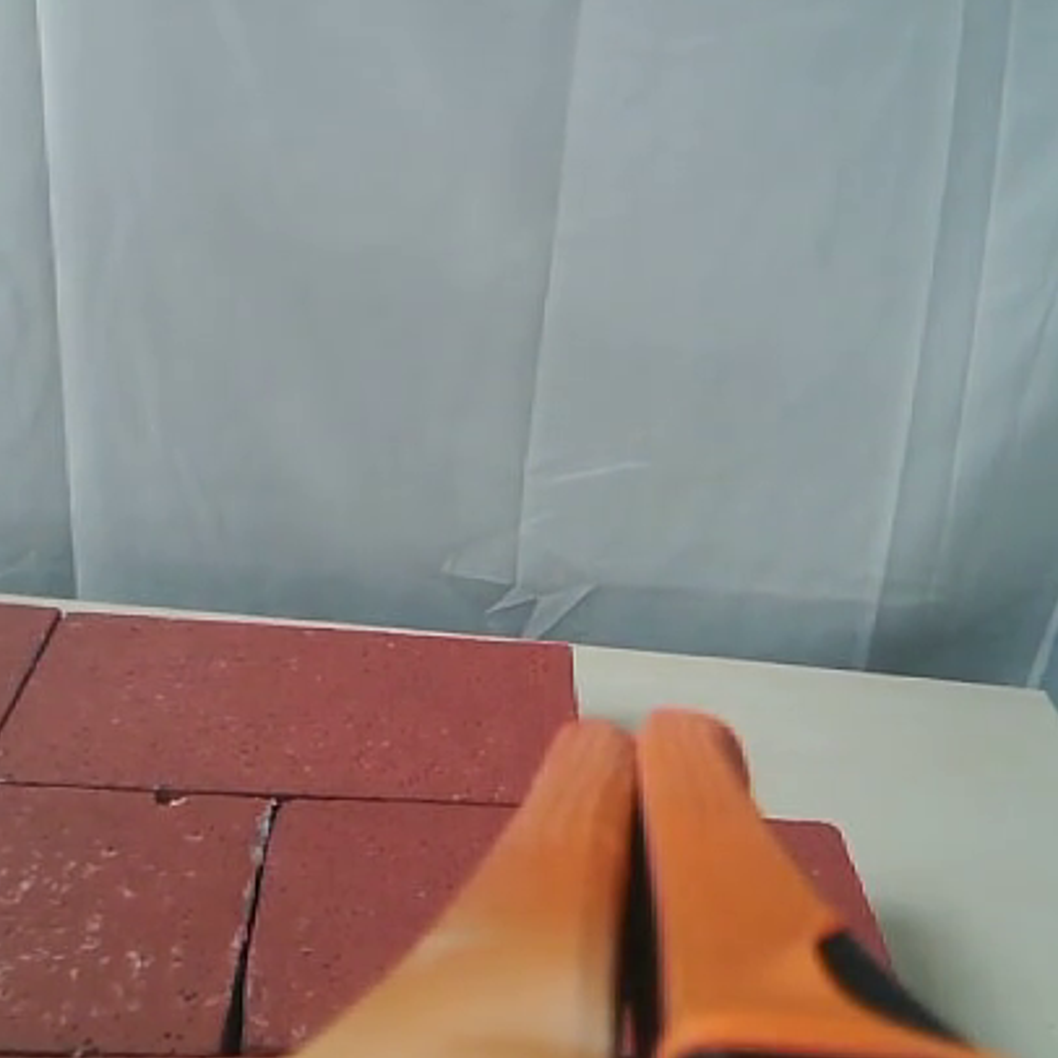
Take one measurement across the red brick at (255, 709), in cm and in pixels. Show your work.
Physical span ≈ 22.3 cm
Edges: (21, 695), (554, 728)
Span in the image = √((554 − 21)² + (728 − 695)²) = 534 px
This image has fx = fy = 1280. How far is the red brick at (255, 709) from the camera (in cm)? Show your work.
Distance from the camera = focal length × physical span ÷ span in the image = 1280 × 22.3 ÷ 534 = 53.5 cm
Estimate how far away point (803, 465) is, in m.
0.738
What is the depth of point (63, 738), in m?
0.520
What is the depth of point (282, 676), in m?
0.577
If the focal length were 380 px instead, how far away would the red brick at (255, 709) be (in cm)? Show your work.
Distance from the camera = focal length × physical span ÷ span in the image = 380 × 22.3 ÷ 534 = 15.9 cm
